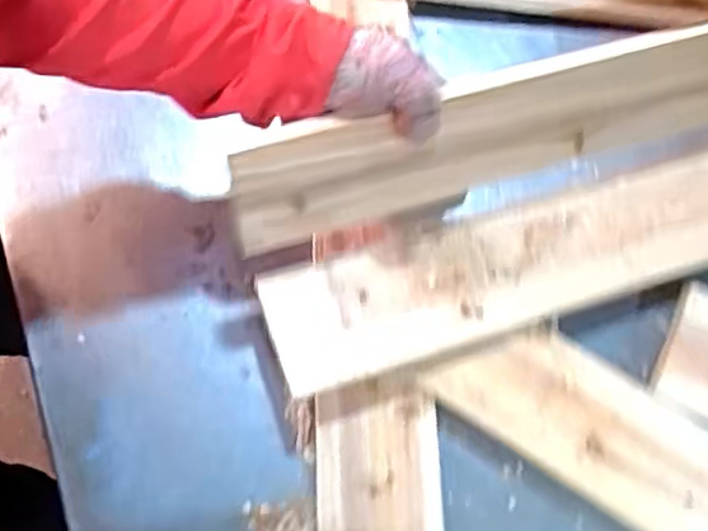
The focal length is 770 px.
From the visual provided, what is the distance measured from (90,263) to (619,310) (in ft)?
1.255

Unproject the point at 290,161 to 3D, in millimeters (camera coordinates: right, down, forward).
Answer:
(-37, -60, 433)

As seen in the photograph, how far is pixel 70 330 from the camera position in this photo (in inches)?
20.89

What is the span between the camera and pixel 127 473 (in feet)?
1.668

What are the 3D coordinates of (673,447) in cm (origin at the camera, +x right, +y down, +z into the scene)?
(20.1, 11.4, 52.1)

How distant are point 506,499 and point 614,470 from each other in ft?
0.230

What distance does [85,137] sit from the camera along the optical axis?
579mm

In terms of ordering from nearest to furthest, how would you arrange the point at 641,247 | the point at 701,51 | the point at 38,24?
1. the point at 38,24
2. the point at 701,51
3. the point at 641,247

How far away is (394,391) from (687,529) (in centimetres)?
19.6

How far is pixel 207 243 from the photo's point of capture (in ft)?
1.851

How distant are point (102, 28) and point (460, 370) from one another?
309mm

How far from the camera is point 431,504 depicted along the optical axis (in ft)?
1.681

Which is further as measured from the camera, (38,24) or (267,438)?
(267,438)

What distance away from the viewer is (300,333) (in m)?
0.492

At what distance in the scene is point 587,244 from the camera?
1.780 ft

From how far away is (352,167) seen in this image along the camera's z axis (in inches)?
17.78

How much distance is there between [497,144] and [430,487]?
223 millimetres

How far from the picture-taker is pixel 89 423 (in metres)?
0.514

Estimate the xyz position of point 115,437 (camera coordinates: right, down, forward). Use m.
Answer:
(-0.161, 0.114, 0.515)

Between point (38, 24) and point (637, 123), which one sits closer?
point (38, 24)

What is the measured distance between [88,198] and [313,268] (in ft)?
0.600

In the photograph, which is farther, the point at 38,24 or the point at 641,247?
the point at 641,247

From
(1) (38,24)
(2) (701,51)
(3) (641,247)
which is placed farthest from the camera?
(3) (641,247)
